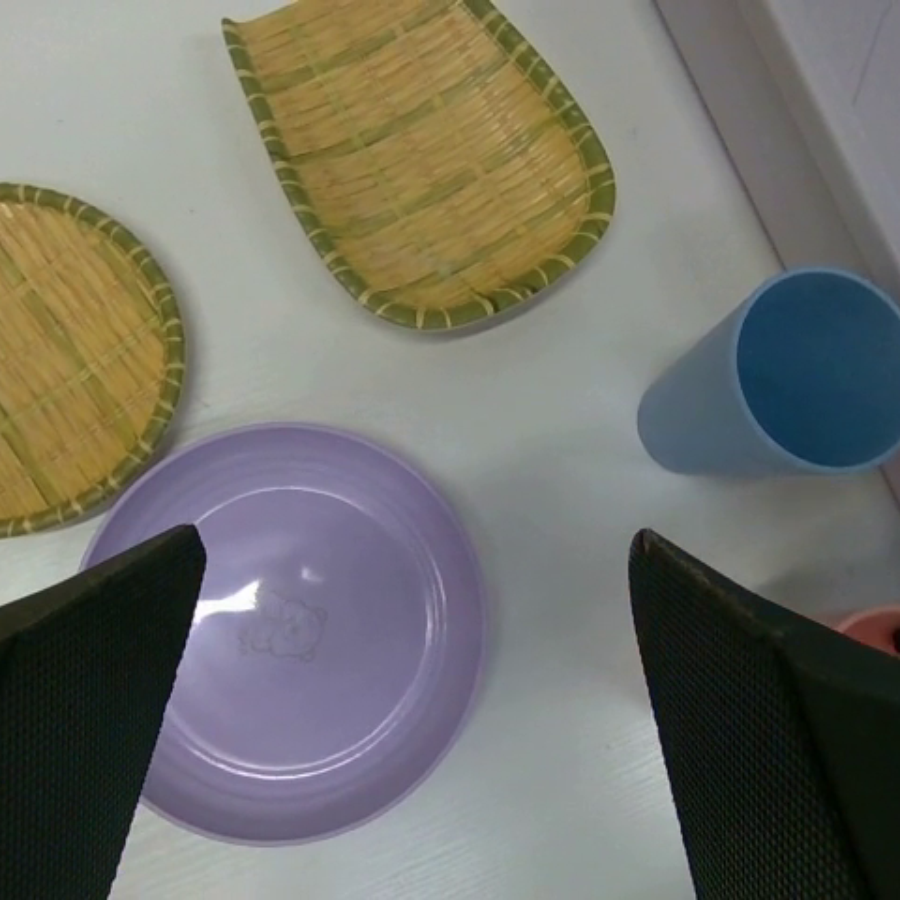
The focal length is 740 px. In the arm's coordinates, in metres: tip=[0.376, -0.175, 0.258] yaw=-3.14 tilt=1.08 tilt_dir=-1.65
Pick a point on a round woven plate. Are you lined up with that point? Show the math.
Round woven plate: pixel (0, 359)
Where the gripper would land if lowered straight down: (361, 577)
Error right in the image ≈ -0.185 m
Error up in the image ≈ 0.106 m
Image right, in the arm's axes = (cos(yaw), sin(yaw)) = (cos(-3.14), sin(-3.14)) = (-1.000, -0.002)
Image up, in the arm's axes = (-sin(yaw), cos(yaw)) = (0.002, -1.000)
Move = error right × image right + error up × image up = -0.185 × (-1.000, -0.002) + 0.106 × (0.002, -1.000) = (0.185, -0.106) m
Target = tip + move = (0.376, -0.175) + (0.185, -0.106) = (0.561, -0.281) m
Distance to move = √(0.185² + (-0.106)²) = 0.213 m
Lined up (within 0.02 m)? 0.213 ≥ 0.02, so no
